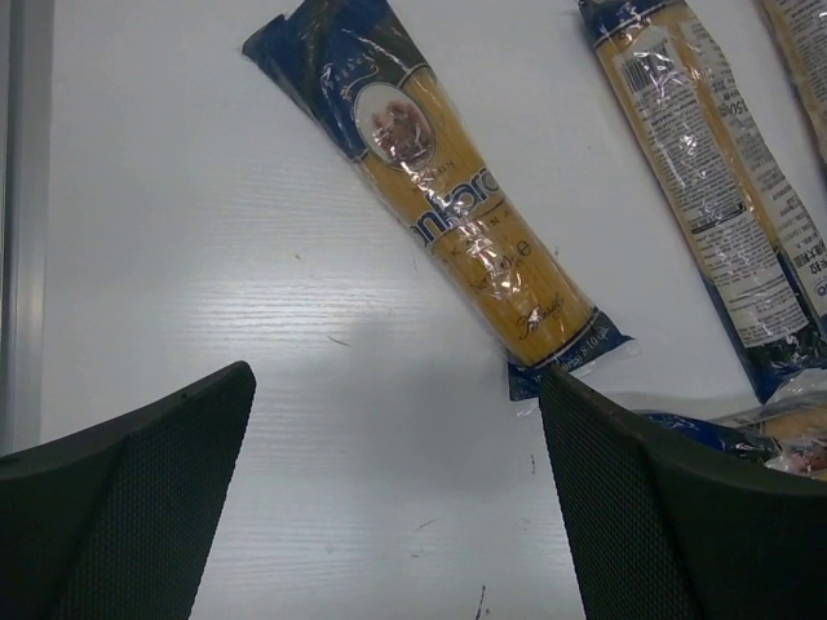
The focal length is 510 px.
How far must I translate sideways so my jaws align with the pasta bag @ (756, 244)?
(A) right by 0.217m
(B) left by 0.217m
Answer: (A) right by 0.217m
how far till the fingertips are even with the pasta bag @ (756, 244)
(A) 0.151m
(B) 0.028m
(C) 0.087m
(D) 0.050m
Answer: (A) 0.151m
